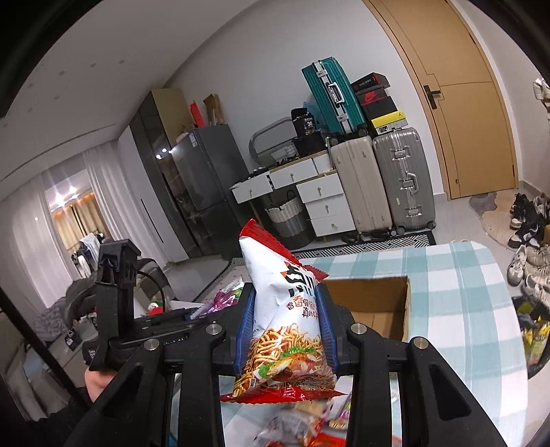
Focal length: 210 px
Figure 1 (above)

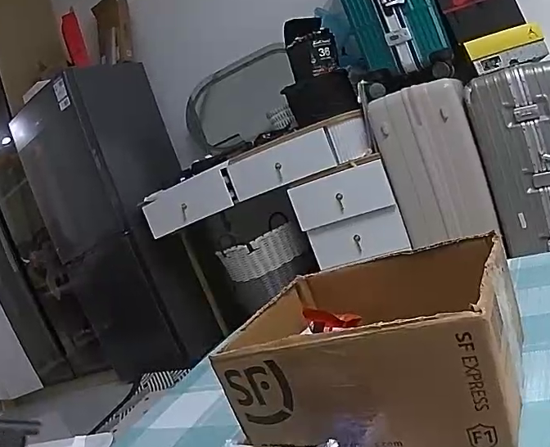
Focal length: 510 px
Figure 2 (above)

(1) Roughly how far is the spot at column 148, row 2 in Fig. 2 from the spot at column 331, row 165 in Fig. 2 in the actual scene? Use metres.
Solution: 1.6 m
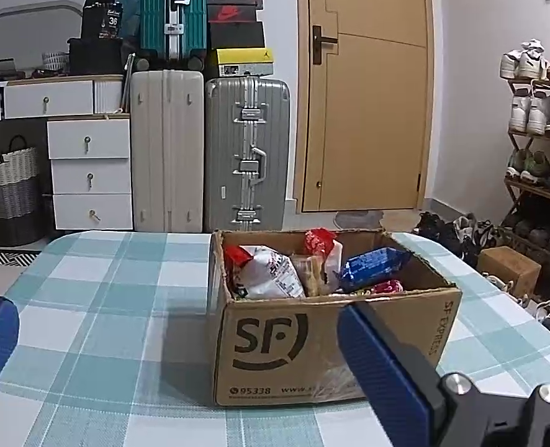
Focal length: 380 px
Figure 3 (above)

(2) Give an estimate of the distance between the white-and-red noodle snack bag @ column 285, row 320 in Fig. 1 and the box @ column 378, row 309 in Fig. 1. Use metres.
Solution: 0.4 m
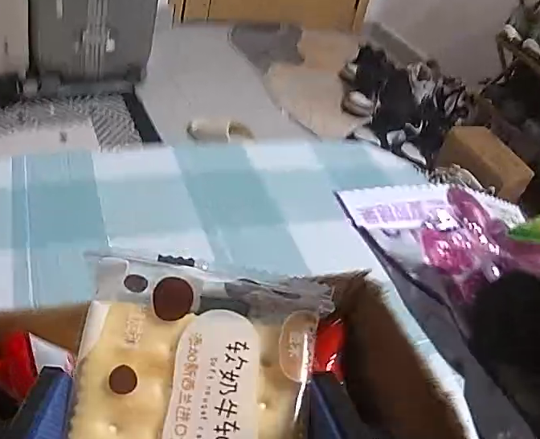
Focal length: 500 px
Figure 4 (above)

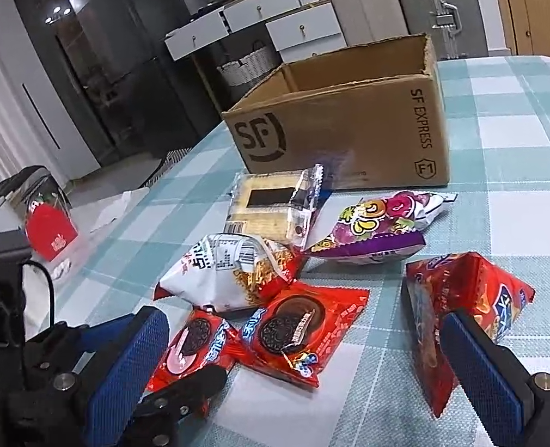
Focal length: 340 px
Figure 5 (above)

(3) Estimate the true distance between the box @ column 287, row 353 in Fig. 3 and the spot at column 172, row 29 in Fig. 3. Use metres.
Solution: 1.7 m
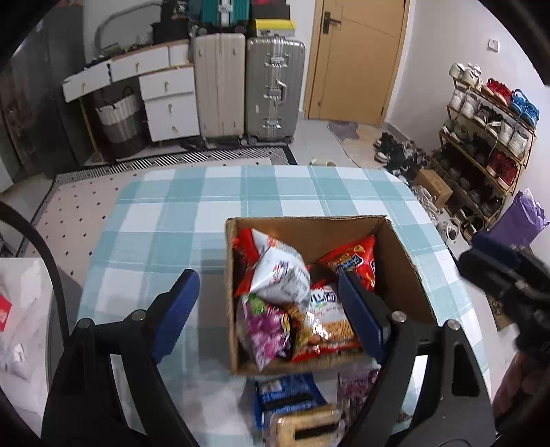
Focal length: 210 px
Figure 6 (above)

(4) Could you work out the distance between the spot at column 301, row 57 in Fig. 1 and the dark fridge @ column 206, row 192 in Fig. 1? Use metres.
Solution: 1.9 m
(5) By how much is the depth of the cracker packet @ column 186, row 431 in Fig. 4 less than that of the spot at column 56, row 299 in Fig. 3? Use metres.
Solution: 0.3 m
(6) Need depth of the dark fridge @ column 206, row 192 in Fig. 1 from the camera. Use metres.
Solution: 2.4 m
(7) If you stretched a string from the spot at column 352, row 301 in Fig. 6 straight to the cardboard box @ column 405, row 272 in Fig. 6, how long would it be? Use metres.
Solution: 0.2 m
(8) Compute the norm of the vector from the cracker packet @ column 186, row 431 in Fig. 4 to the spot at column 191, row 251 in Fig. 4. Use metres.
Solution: 0.4 m
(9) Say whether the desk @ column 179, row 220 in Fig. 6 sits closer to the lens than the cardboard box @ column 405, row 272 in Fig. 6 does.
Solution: No
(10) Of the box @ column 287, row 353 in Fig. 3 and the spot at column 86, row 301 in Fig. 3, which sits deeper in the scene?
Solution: The spot at column 86, row 301 in Fig. 3
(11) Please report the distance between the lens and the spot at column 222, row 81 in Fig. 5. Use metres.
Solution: 2.2 m
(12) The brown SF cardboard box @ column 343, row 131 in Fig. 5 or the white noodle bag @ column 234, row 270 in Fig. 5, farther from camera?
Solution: The brown SF cardboard box
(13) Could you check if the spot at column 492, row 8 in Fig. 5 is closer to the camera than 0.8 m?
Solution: No
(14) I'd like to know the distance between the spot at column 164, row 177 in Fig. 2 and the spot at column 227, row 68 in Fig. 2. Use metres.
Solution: 0.7 m
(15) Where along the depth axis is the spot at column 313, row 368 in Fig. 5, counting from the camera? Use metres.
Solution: 0.2 m
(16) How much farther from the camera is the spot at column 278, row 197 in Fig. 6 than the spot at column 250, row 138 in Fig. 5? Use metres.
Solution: 0.1 m
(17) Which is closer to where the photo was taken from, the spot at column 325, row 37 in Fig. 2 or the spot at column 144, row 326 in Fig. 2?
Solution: The spot at column 325, row 37 in Fig. 2
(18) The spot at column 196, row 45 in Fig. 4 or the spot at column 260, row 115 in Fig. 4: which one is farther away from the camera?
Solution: The spot at column 196, row 45 in Fig. 4
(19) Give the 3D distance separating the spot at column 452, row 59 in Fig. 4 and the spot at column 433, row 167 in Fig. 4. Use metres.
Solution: 0.9 m
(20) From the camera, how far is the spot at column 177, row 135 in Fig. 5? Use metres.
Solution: 2.5 m
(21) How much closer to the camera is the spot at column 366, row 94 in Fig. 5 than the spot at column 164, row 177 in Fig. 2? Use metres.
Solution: 2.4 m
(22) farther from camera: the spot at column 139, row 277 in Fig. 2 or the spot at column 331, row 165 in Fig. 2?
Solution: The spot at column 139, row 277 in Fig. 2
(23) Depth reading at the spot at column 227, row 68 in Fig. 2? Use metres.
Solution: 2.5 m
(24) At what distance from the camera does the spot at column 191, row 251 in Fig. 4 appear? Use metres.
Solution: 0.5 m
